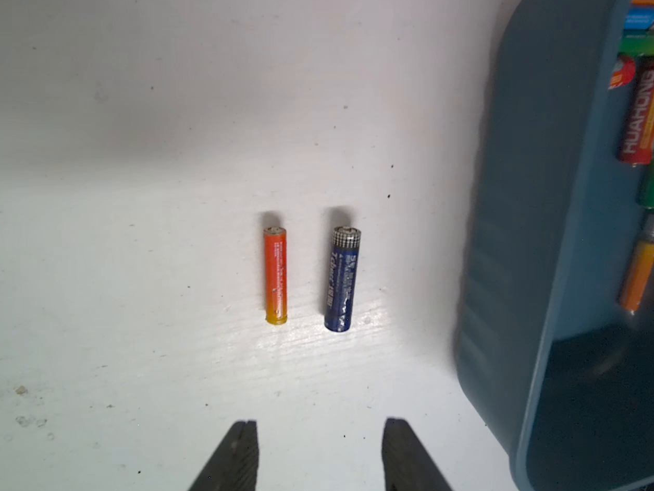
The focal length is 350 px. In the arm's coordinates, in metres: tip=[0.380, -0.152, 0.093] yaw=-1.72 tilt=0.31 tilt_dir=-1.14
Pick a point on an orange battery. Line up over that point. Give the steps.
Orange battery: at (276, 275)
Spot straight below the gripper: (283, 307)
Gap right in the picture ≈ -0.002 m
Gap up in the picture ≈ 0.015 m
Picture right, in the arm's axes = (cos(yaw), sin(yaw)) = (cos(-1.72), sin(-1.72)) = (-0.149, -0.989)
Picture up, in the arm's axes = (-sin(yaw), cos(yaw)) = (0.989, -0.149)
Move = gap right × picture right + gap up × picture up = -0.002 × (-0.149, -0.989) + 0.015 × (0.989, -0.149) = (0.015, 0.000) m
Goal = tip + move = (0.380, -0.152) + (0.015, 0.000) = (0.395, -0.152) m
Length of the move = √(0.015² + 0.000²) = 0.015 m
Already lined up (within 0.02 m)? 0.015 < 0.02, so yes
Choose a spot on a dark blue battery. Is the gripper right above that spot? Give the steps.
Dark blue battery: at (342, 280)
Spot straight below the gripper: (283, 307)
Gap right in the picture ≈ 0.028 m
Gap up in the picture ≈ 0.011 m
Picture right, in the arm's axes = (cos(yaw), sin(yaw)) = (cos(-1.72), sin(-1.72)) = (-0.149, -0.989)
Picture up, in the arm's axes = (-sin(yaw), cos(yaw)) = (0.989, -0.149)
Move = gap right × picture right + gap up × picture up = 0.028 × (-0.149, -0.989) + 0.011 × (0.989, -0.149) = (0.007, -0.029) m
Goal = tip + move = (0.380, -0.152) + (0.007, -0.029) = (0.387, -0.181) m
Length of the move = √(0.007² + (-0.029)²) = 0.030 m
Lined up (within 0.02 m)? 0.030 ≥ 0.02, so no
